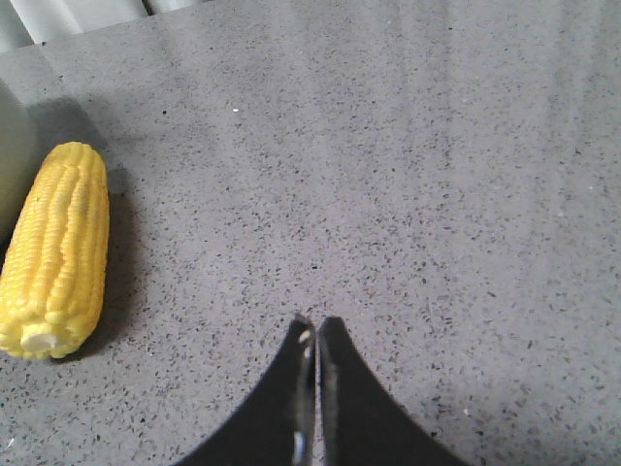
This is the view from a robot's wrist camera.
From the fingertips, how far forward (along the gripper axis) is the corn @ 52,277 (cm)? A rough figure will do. The approach depth from the fingertips to the corn @ 52,277 is about 11 centimetres.
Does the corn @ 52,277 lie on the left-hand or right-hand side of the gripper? With respect to the fingers, the corn @ 52,277 is located on the left.
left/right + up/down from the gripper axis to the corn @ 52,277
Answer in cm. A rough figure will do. In the tool frame, pointing the fingers straight at the corn @ 52,277 calls for a shift of 12 centimetres left and 3 centimetres down.
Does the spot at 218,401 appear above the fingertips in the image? No.
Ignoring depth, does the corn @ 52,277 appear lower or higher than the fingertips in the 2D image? In the 2D image, the corn @ 52,277 appears higher than the fingertips.
